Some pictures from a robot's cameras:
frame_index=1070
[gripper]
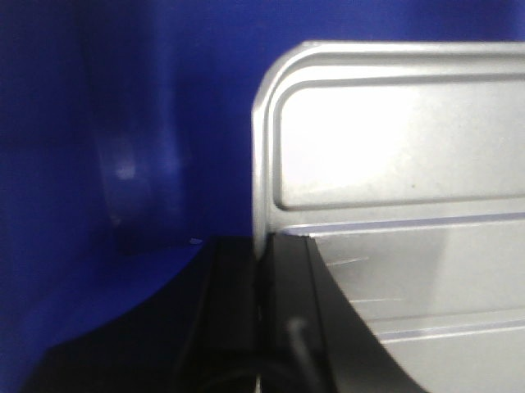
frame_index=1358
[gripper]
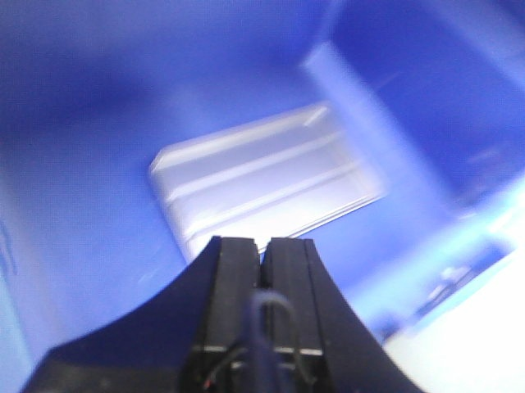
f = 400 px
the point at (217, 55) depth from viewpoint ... 0.46 m
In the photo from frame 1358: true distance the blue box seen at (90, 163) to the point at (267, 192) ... 0.18 m
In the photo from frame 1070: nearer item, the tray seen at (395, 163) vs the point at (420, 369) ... the tray seen at (395, 163)
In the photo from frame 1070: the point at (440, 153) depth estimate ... 0.13 m
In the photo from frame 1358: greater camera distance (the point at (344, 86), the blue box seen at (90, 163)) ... the point at (344, 86)
